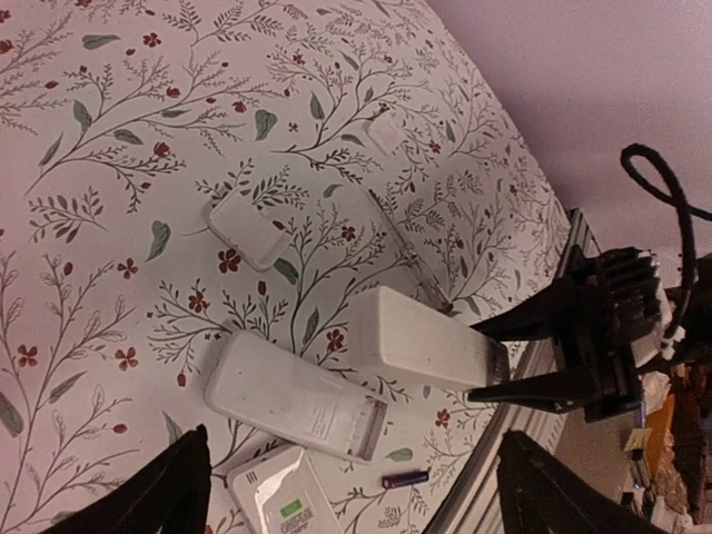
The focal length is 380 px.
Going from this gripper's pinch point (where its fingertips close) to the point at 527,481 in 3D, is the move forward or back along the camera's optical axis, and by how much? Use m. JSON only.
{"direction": "back", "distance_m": 0.020}

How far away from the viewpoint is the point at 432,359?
0.563ft

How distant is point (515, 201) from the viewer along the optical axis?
496mm

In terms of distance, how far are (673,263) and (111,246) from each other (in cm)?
61.2

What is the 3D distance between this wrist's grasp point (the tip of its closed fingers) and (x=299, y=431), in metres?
0.14

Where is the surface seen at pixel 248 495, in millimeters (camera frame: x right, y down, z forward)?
(-62, 139, 191)

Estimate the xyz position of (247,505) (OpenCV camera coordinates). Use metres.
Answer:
(-0.063, 0.145, 0.189)

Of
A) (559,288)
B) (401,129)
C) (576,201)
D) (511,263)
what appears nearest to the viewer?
(559,288)

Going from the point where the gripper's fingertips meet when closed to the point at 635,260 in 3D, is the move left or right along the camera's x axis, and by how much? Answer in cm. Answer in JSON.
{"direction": "right", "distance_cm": 12.0}

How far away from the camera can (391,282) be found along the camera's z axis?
12.66 inches

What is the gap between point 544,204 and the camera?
0.56m

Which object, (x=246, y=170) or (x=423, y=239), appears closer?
(x=246, y=170)

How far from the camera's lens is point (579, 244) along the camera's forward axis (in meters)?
0.61

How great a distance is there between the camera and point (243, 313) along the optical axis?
0.24 metres

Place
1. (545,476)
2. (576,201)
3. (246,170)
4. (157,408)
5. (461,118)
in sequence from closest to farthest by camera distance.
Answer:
1. (545,476)
2. (157,408)
3. (246,170)
4. (461,118)
5. (576,201)

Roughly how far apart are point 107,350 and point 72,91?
0.18m

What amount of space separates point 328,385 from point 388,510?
12.6cm

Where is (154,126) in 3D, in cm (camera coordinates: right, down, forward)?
(-14.2, -9.8, 23.5)

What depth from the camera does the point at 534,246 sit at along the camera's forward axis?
1.622ft

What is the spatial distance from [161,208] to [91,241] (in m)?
0.05

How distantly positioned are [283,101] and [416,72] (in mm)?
224

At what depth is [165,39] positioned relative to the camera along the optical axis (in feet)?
0.83

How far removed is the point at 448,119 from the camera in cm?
45.1

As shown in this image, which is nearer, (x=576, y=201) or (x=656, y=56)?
(x=656, y=56)

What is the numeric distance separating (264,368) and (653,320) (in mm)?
210

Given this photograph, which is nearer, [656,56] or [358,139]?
[358,139]

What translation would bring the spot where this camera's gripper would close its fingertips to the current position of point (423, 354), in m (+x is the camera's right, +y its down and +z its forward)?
(0.032, -0.010, 0.074)
